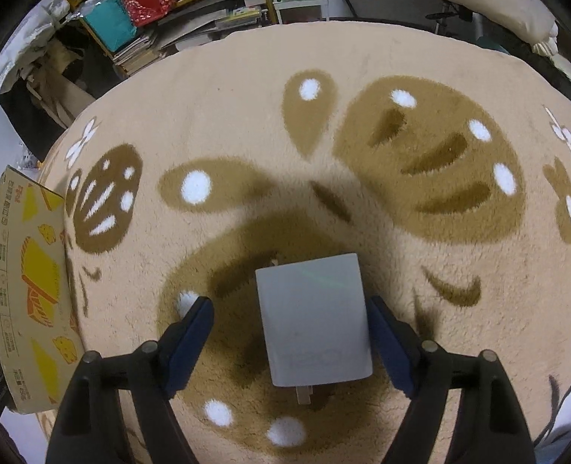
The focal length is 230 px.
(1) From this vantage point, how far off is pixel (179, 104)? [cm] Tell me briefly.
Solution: In this image, the depth of pixel (179, 104) is roughly 19.0 cm.
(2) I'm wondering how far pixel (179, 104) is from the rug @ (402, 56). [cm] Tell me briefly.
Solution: The actual distance between the rug @ (402, 56) and pixel (179, 104) is close to 23.8 cm.
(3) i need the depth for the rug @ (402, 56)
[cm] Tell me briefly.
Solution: The distance between the lens and the rug @ (402, 56) is 16.8 cm.
